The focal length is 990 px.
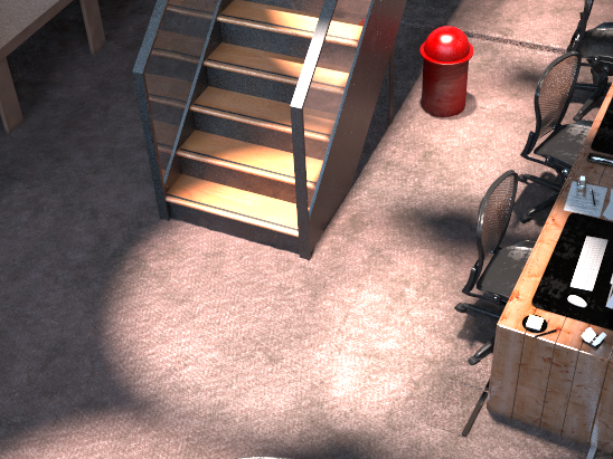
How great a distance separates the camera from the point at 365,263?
6.83 metres

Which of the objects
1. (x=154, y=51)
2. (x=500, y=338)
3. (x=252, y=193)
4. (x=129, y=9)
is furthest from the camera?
(x=129, y=9)

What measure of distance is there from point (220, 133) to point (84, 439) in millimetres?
2504

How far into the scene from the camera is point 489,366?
240 inches

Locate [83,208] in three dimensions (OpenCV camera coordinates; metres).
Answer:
(-1.68, -0.16, 7.38)

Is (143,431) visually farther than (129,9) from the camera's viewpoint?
No

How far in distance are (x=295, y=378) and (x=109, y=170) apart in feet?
8.50

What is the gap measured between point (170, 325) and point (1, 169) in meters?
2.30

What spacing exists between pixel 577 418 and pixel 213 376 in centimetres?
215

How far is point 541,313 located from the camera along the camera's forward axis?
5.43 m

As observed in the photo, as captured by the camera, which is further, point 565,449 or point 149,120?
point 149,120

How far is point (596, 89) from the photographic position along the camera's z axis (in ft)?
26.4

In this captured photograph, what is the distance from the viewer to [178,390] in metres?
6.06

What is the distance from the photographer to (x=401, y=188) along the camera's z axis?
292 inches

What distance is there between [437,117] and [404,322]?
2.25 metres

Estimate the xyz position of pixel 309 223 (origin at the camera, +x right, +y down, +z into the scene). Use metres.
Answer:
(0.02, -0.04, 6.75)

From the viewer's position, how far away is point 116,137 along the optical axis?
8029 millimetres

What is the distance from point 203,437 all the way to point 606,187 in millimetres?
2888

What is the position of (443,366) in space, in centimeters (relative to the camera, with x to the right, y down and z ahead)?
(84, 84, 612)

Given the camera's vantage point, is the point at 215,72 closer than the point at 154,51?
No

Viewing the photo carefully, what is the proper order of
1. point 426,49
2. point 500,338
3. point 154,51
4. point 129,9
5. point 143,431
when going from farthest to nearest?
point 129,9 → point 426,49 → point 154,51 → point 143,431 → point 500,338

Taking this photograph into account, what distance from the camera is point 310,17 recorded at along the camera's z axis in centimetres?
713

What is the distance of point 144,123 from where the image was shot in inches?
263
